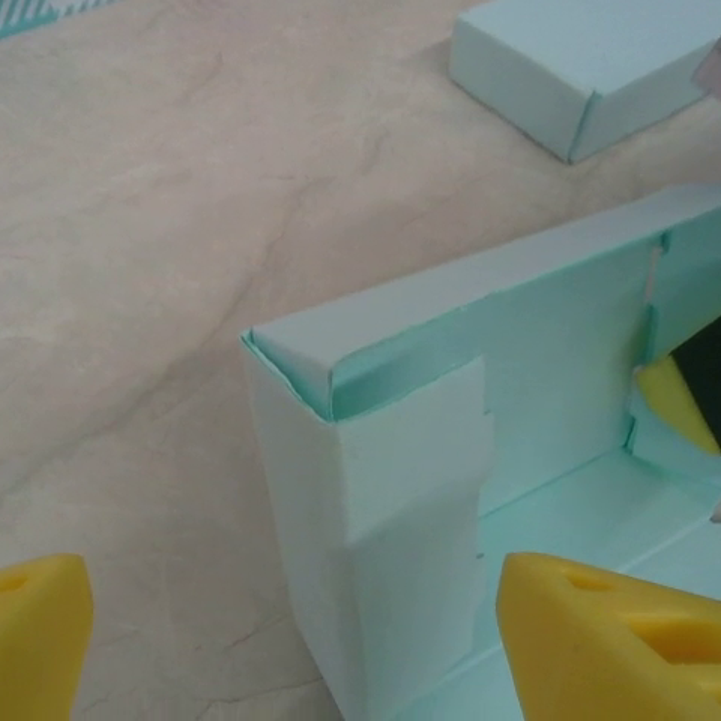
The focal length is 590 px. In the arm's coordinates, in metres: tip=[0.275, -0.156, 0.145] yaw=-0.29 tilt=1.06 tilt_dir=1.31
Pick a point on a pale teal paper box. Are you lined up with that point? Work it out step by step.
Pale teal paper box: pixel (452, 421)
Where the gripper would land if lowered vertically: (313, 683)
Gap right in the image ~ 0.032 m
Gap up in the image ~ 0.033 m
Image right, in the arm's axes = (cos(yaw), sin(yaw)) = (cos(-0.29), sin(-0.29)) = (0.958, -0.286)
Image up, in the arm's axes = (-sin(yaw), cos(yaw)) = (0.286, 0.958)
Move = gap right * image right + gap up * image up = 0.032 * (0.958, -0.286) + 0.033 * (0.286, 0.958) = (0.040, 0.022) m
Goal = tip + move = (0.275, -0.156) + (0.040, 0.022) = (0.315, -0.134) m
Length of the move = sqrt(0.040**2 + 0.022**2) = 0.046 m
Lined up (within 0.02 m)? 0.046 >= 0.02, so no
